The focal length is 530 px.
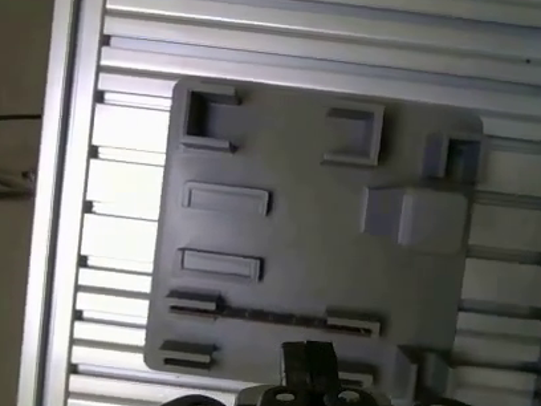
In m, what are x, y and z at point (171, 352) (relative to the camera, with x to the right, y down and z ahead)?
(-0.066, 0.100, 0.346)

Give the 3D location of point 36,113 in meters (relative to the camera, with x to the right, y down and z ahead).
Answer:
(-0.518, -0.198, 1.156)

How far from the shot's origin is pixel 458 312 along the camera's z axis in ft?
1.22

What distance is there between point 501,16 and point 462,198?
0.20m

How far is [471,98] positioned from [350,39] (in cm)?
9.4

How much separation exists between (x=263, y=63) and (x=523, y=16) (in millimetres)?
183

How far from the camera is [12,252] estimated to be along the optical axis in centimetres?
114.1

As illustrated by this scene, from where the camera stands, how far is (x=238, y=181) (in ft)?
1.19

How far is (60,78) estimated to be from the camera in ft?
1.21

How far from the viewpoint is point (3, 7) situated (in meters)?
1.15

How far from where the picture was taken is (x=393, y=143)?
36.5 cm

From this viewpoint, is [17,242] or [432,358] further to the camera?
[17,242]

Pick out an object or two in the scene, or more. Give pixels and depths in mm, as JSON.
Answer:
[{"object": "thin dark strip", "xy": [277, 317], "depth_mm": 364}, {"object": "grey plastic fixture", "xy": [291, 228], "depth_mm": 365}]

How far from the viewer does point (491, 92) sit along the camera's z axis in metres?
0.37

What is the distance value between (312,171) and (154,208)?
0.12 meters

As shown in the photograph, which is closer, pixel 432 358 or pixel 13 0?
pixel 432 358

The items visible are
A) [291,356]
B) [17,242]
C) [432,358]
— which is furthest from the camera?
[17,242]

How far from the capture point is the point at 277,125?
36.5 cm
